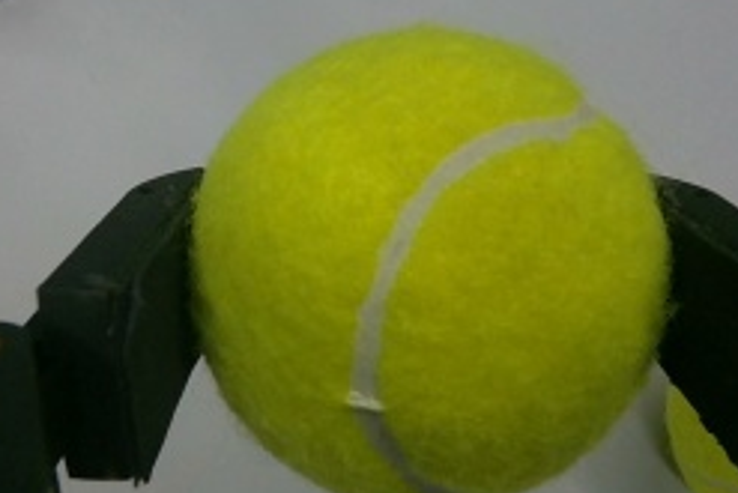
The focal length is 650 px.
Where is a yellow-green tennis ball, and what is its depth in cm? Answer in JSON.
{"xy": [428, 252], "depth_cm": 6.9}
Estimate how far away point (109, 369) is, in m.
0.067
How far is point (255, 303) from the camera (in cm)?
7.5
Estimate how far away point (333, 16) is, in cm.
28.0
